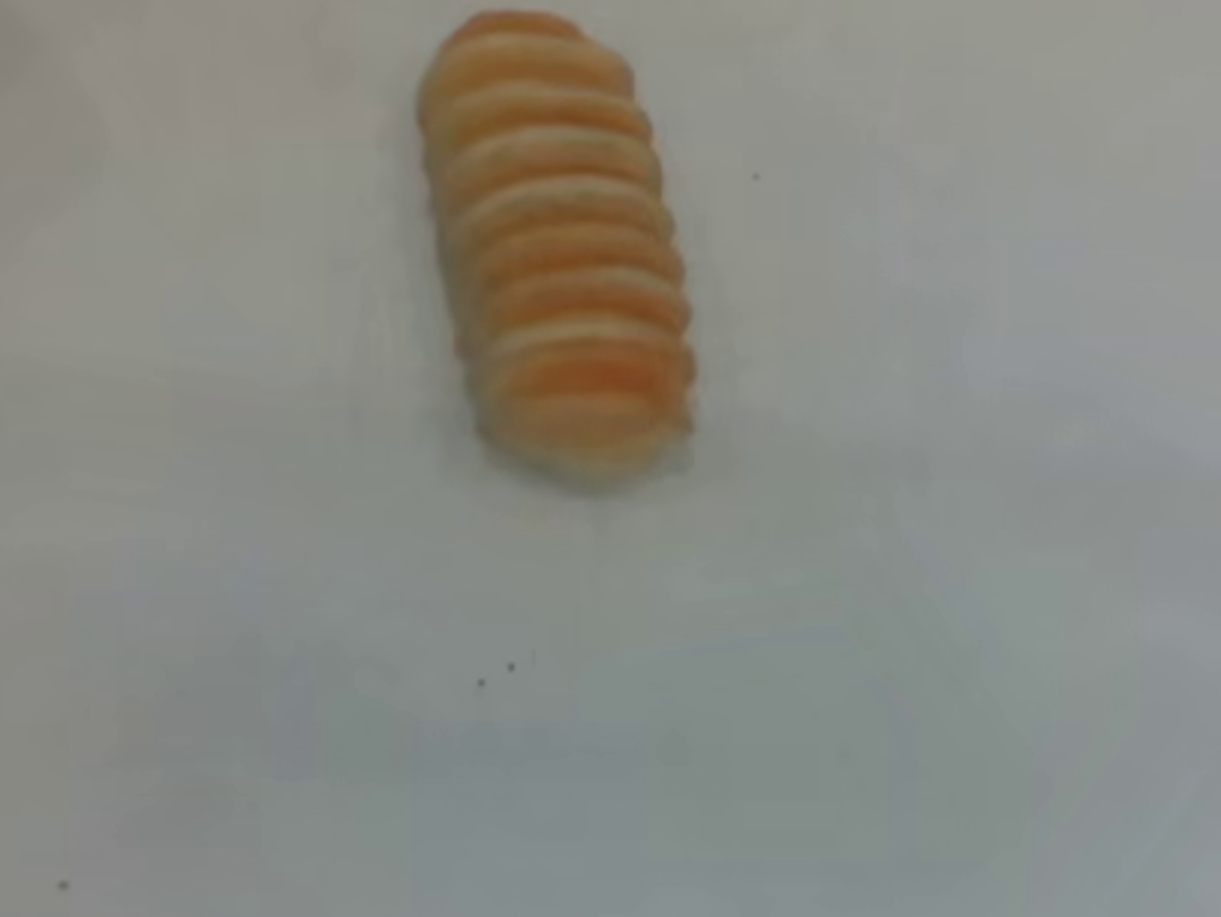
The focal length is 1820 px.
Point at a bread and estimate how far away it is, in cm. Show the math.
Pixel: (563, 266)
Edges: (442, 265), (673, 221)
Apparent size = sqrt((673 - 442)**2 + (265 - 221)**2) = 235 px
Real size ~ 6.4 cm
Depth = focal length * real size / apparent size = 1820 * 6.4 / 235 = 49.6 cm
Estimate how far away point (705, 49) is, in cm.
57.1
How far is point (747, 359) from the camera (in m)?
0.521
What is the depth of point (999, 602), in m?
0.489
